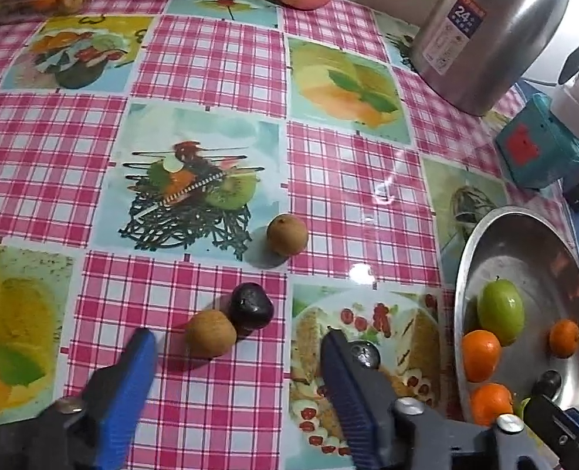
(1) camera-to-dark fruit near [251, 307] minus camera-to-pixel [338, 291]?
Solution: Around -42mm.
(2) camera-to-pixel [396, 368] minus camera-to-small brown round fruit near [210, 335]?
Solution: Around 47mm.
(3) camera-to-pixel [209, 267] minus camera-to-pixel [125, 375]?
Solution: Around 128mm.
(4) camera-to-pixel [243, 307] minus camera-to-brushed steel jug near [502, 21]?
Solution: Around -81mm.
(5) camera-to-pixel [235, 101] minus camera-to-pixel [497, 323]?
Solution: Around 40mm.
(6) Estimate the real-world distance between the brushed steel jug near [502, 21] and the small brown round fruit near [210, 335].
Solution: Around 369mm.
